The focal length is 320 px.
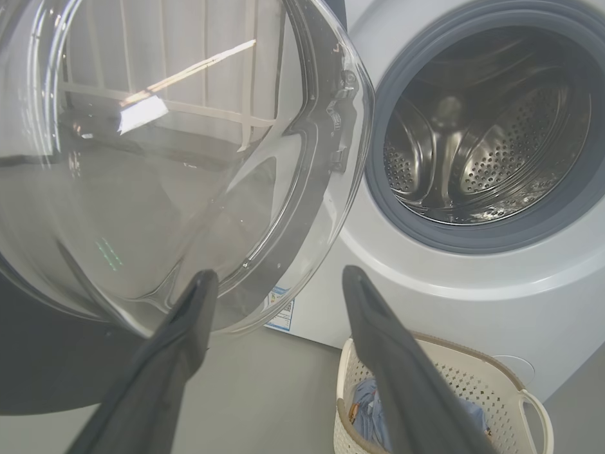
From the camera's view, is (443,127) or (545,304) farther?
(443,127)

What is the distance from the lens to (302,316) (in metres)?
0.627

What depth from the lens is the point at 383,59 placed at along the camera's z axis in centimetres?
38.7

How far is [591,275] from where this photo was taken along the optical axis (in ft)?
1.481

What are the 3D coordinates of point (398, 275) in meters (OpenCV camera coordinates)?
(0.157, 0.082, 0.539)

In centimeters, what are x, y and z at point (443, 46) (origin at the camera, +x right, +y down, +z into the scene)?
(16.5, -21.0, 37.0)

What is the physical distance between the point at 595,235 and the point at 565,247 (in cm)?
3.8

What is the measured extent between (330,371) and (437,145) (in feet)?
1.732

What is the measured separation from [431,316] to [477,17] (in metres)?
0.435

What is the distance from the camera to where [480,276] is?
515 millimetres

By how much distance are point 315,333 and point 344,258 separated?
0.665 ft

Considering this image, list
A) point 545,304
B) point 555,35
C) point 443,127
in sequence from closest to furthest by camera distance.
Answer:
1. point 555,35
2. point 545,304
3. point 443,127

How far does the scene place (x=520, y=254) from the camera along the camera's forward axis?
0.483 metres

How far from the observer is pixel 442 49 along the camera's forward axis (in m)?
0.372

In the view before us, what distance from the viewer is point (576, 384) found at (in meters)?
0.680

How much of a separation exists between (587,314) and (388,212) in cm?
33.3

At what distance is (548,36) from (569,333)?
17.19 inches

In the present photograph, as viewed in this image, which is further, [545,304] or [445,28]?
[545,304]

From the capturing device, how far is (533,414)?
45.9cm

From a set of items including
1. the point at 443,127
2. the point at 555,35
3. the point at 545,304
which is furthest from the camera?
the point at 443,127

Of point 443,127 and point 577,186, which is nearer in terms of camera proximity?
point 577,186

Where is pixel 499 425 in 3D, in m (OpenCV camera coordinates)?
(0.311, 0.315, 0.513)

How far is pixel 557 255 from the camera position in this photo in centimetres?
46.7
